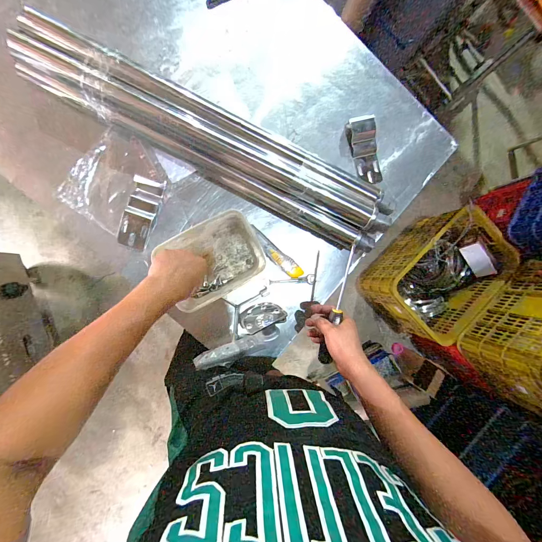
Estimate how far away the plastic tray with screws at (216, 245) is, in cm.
56.7
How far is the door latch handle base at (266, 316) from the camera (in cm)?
57.6
